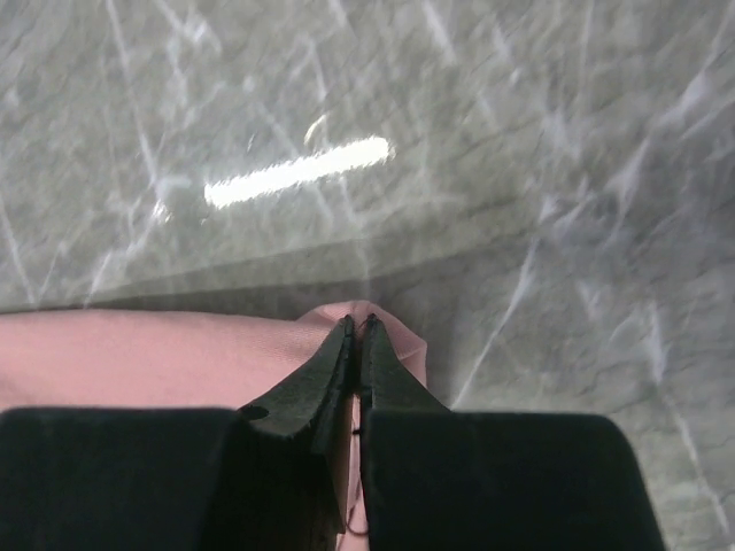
**Depth ordering question: the spot at pixel (613,358) in front of the spot at pixel (659,70) relative to the camera?
A) Yes
B) No**
B)

**What's the camera's distance to the spot at pixel (85,416)?
A) 0.8 inches
B) 2.2 inches
C) 1.3 inches**
C)

**The spot at pixel (67,74) is how far from the camera?
A) 15.4 inches
B) 4.4 inches
C) 8.3 inches**
C)

**How far off is the spot at pixel (63,178) from whoever took this picture?
A) 9.2 inches
B) 4.3 inches**
A)

**Need depth of the spot at pixel (70,377) from the camera.
A) 6.8 inches
B) 11.0 inches**
B)

**Roughly how far is the spot at pixel (63,178) from the spot at pixel (78,138) in the actual scene?
A) 2.1 inches
B) 1.1 inches
C) 1.5 inches**
B)

**How much is the distance from the spot at pixel (67,74) to the spot at pixel (85,416)?
A) 22.3 inches
B) 6.1 inches
C) 9.4 inches
D) 14.5 inches**
C)

